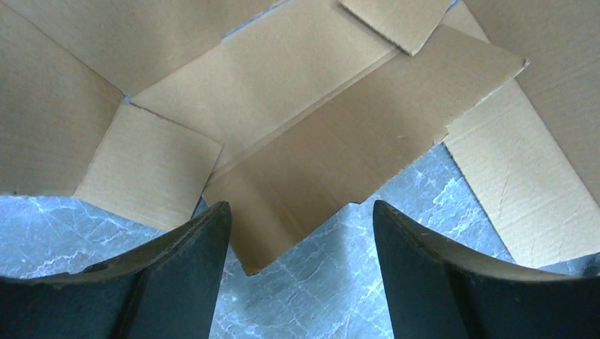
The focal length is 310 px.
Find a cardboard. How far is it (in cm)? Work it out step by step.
Location: (319, 169)
Endpoints: (336, 95), (392, 176)
Apparent size = sqrt((392 - 336)^2 + (176 - 95)^2) = 98 px
Physical size: about 5.6 cm
Distance = focal length * physical size / apparent size = 310 * 5.6 / 98 = 17.7 cm
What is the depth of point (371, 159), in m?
0.168
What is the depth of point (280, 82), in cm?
17.6
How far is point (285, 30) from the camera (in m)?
0.179
